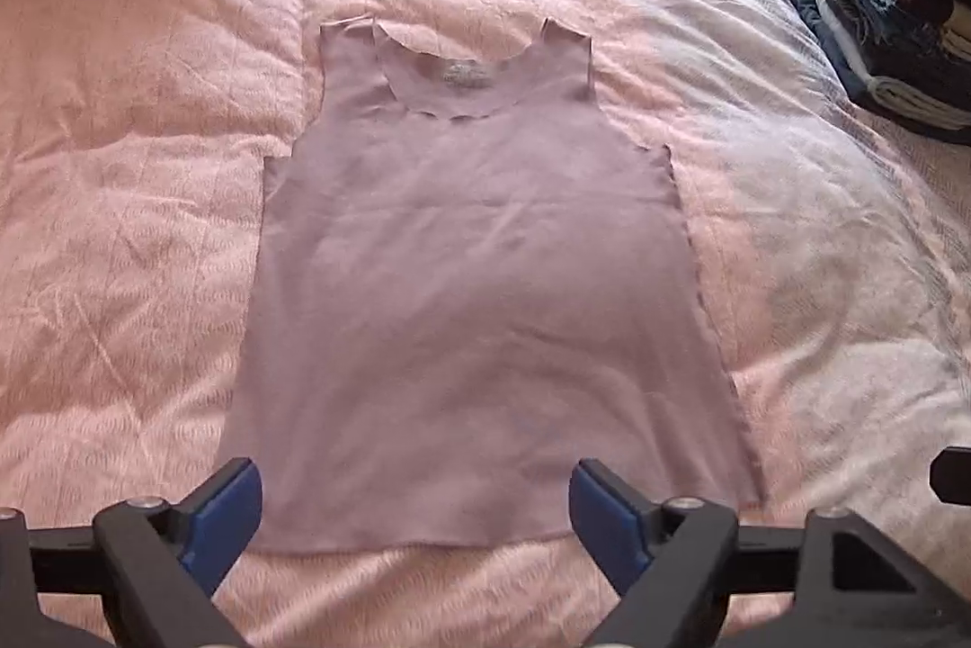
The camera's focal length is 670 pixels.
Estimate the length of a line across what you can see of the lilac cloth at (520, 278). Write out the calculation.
Physical size ~ 33.5 cm
Opposite edges: (252, 289), (695, 272)
Size in pixels = sqrt((695 - 252)**2 + (289 - 272)**2) = 443 px
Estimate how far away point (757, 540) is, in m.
0.087
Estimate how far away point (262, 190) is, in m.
0.531
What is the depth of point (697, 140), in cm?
57.8
